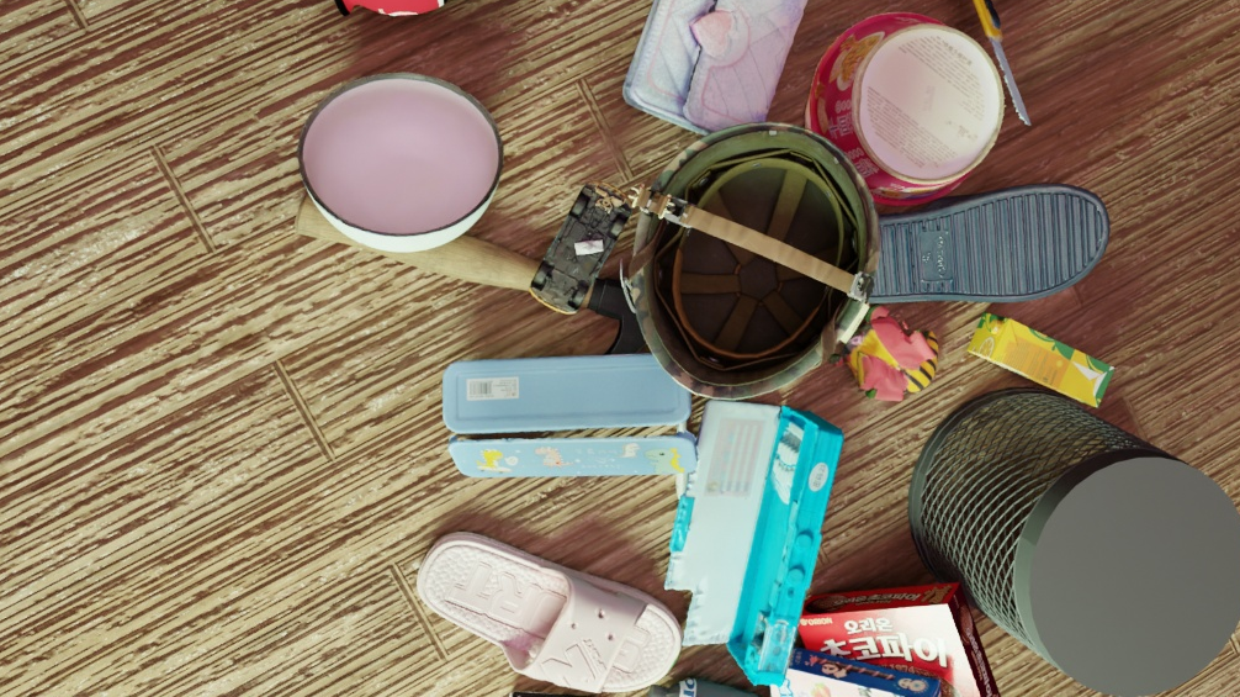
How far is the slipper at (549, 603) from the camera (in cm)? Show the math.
Opposite edges: (416, 576), (673, 666)
Actual size across the view: about 23.4 cm
Size in pixels = sqrt((673 - 416)^2 + (666 - 576)^2) = 272 px
Focal length: about 1130 px
Depth = focal length * actual size / size in pixels = 1130 * 23.4 / 272 = 97.2 cm
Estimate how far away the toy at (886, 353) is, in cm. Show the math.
Opposite edges: (850, 340), (930, 383)
Actual size across the view: about 8.2 cm
Size in pixels = sqrt((930 - 850)^2 + (383 - 340)^2) = 91 px
Depth = focal length * actual size / size in pixels = 1130 * 8.2 / 91 = 101.8 cm
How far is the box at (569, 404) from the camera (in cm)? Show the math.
Opposite edges: (442, 415), (692, 411)
Actual size across the view: about 20.8 cm
Size in pixels = sqrt((692 - 442)^2 + (415 - 411)^2) = 250 px
Depth = focal length * actual size / size in pixels = 1130 * 20.8 / 250 = 94.0 cm
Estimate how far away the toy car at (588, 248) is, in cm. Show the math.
Opposite edges: (614, 188), (552, 309)
Actual size across the view: about 11.3 cm
Size in pixels = sqrt((614 - 552)^2 + (309 - 188)^2) = 136 px
Depth = focal length * actual size / size in pixels = 1130 * 11.3 / 136 = 93.9 cm
